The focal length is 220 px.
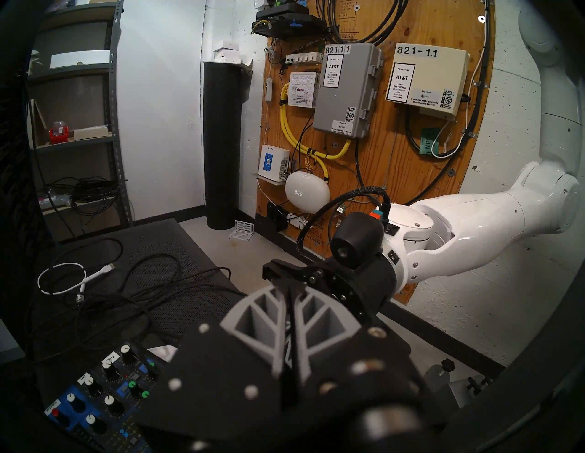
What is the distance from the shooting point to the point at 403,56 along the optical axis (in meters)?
0.691

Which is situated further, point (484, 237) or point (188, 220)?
point (188, 220)

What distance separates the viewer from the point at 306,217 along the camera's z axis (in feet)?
4.528

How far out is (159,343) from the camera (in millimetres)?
268

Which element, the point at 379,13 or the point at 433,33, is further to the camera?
the point at 379,13

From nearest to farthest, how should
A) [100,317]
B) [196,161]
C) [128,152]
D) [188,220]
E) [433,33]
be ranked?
[100,317], [433,33], [128,152], [196,161], [188,220]

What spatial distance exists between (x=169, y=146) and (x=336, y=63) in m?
1.265

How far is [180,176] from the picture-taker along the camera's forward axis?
166.9 centimetres

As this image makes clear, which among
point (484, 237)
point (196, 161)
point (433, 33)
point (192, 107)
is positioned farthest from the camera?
point (196, 161)

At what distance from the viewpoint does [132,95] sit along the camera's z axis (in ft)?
3.958

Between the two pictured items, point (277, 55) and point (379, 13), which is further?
point (277, 55)

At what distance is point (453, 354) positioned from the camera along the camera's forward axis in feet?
3.203

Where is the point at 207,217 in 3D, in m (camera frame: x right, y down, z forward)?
(-0.679, -0.064, 1.775)

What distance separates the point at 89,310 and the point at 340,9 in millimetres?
1399

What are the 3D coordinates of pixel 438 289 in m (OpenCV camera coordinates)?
(0.693, 0.302, 0.971)

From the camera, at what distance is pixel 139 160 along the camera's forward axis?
4.627 feet

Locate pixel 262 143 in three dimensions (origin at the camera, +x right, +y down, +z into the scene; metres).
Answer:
(-0.190, -0.543, 1.459)

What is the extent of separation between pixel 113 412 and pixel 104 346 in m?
0.137

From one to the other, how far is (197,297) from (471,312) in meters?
1.158

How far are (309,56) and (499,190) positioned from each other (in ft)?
3.288

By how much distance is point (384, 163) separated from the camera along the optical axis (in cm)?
96.6

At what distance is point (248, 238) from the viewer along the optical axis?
1723 millimetres

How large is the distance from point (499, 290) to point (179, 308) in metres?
1.168
